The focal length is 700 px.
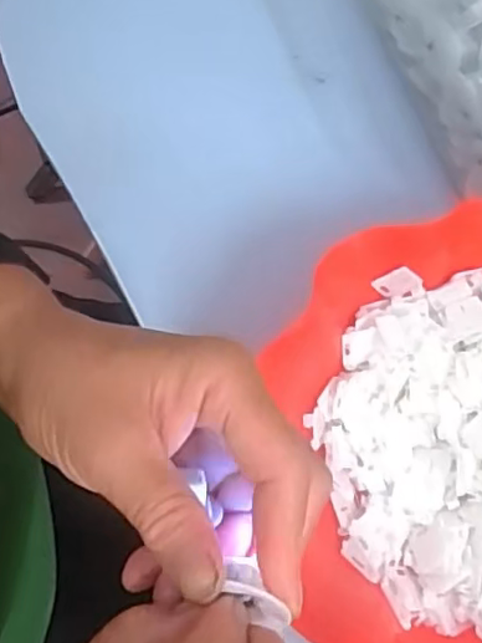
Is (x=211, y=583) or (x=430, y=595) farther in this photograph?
(x=430, y=595)

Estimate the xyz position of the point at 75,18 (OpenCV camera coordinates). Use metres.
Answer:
(-0.102, -0.187, 0.411)

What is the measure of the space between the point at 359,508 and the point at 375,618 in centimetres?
4.8

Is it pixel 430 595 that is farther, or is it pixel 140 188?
pixel 140 188

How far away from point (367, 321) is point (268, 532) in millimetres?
148

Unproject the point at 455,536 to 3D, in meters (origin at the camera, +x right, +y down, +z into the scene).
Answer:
(0.100, 0.099, 0.350)

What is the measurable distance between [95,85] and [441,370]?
0.828 ft

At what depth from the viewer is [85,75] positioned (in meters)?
0.404

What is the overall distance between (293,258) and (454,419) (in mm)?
118

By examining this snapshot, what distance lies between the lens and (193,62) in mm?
421

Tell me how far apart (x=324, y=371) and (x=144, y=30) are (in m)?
0.238

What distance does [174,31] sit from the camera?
0.422 meters

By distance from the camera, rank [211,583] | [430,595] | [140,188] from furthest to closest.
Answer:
[140,188]
[430,595]
[211,583]

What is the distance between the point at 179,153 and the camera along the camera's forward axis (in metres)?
0.409

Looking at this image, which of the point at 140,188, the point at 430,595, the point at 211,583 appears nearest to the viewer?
the point at 211,583

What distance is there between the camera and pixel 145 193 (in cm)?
40.0

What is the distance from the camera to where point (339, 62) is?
41.7 cm

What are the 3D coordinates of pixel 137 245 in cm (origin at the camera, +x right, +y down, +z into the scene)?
(-5.9, -4.4, 39.1)

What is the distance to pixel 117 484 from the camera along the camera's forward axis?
0.222 metres

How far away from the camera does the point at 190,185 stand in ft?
1.328

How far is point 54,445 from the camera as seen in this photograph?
0.759 feet

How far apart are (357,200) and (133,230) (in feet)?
0.421
